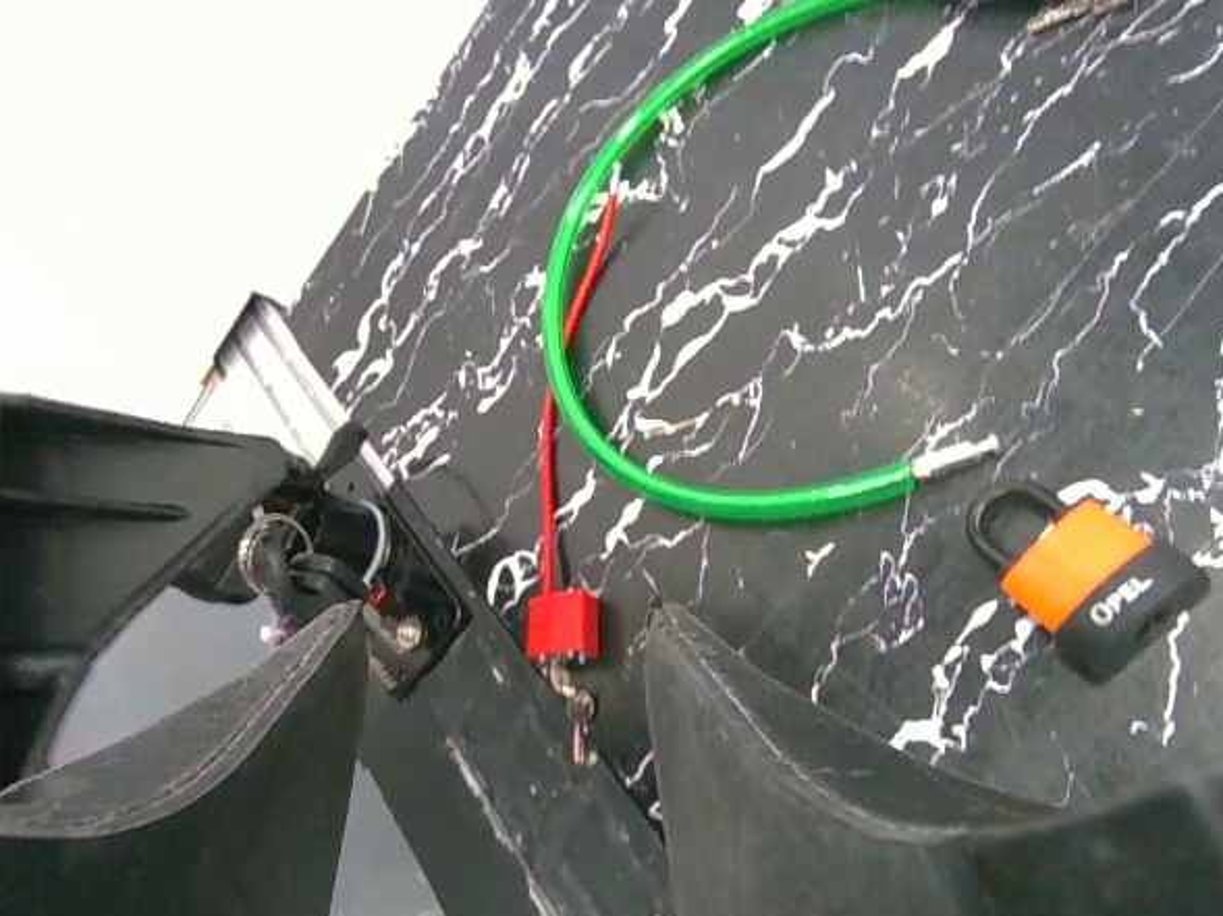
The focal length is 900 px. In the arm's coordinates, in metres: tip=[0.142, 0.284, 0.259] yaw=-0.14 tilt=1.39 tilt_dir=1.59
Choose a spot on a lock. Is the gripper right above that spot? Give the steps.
Lock: at (1097, 580)
Going straight down, the gripper lands at: (956, 790)
Gap right in the image ~ 0.063 m
Gap up in the image ~ 0.055 m
Image right, in the arm's axes = (cos(yaw), sin(yaw)) = (cos(-0.14), sin(-0.14)) = (0.990, -0.140)
Image up, in the arm's axes = (-sin(yaw), cos(yaw)) = (0.140, 0.990)
Move = gap right * image right + gap up * image up = 0.063 * (0.990, -0.140) + 0.055 * (0.140, 0.990) = (0.070, 0.046) m
Goal = tip + move = (0.142, 0.284) + (0.070, 0.046) = (0.212, 0.330) m
Length of the move = sqrt(0.070**2 + 0.046**2) = 0.084 m
Lined up (within 0.02 m)? 0.084 >= 0.02, so no
